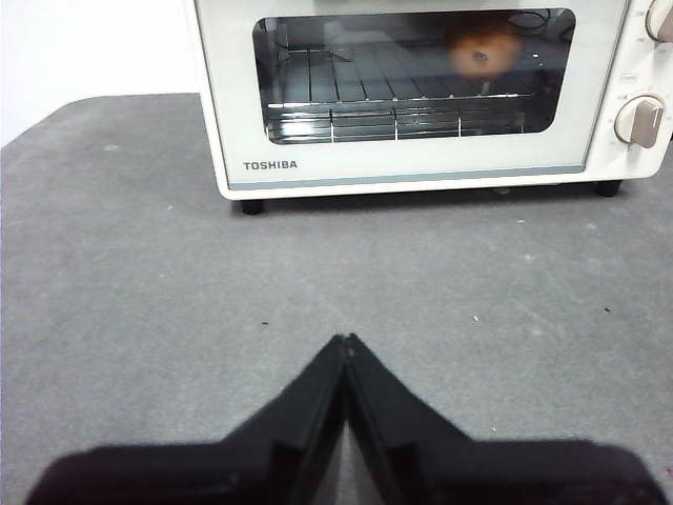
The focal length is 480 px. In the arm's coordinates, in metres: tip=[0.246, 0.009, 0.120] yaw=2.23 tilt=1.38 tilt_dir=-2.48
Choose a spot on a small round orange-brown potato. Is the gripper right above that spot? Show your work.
Small round orange-brown potato: at (483, 49)
Going straight down, the gripper lands: below the picture
Gap right in the picture ~ 0.095 m
Gap up in the picture ~ 0.270 m
Picture right, in the arm's axes = (cos(yaw), sin(yaw)) = (cos(2.23), sin(2.23)) = (-0.612, 0.790)
Picture up, in the arm's axes = (-sin(yaw), cos(yaw)) = (-0.790, -0.612)
Move = gap right * picture right + gap up * picture up = 0.095 * (-0.612, 0.790) + 0.270 * (-0.790, -0.612) = (-0.271, -0.090) m
Goal = tip + move = (0.246, 0.009) + (-0.271, -0.090) = (-0.025, -0.081) m
Distance to move = sqrt((-0.271)**2 + (-0.090)**2) = 0.286 m
Lined up (within 0.02 m)? 0.286 >= 0.02, so no
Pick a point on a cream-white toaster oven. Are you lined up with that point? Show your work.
Cream-white toaster oven: at (421, 162)
Going straight down, the gripper lands: below the picture
Gap right in the picture ~ 0.059 m
Gap up in the picture ~ 0.271 m
Picture right, in the arm's axes = (cos(yaw), sin(yaw)) = (cos(2.23), sin(2.23)) = (-0.612, 0.790)
Picture up, in the arm's axes = (-sin(yaw), cos(yaw)) = (-0.790, -0.612)
Move = gap right * picture right + gap up * picture up = 0.059 * (-0.612, 0.790) + 0.271 * (-0.790, -0.612) = (-0.250, -0.119) m
Goal = tip + move = (0.246, 0.009) + (-0.250, -0.119) = (-0.004, -0.110) m
Distance to move = sqrt((-0.250)**2 + (-0.119)**2) = 0.277 m
Lined up (within 0.02 m)? 0.277 >= 0.02, so no
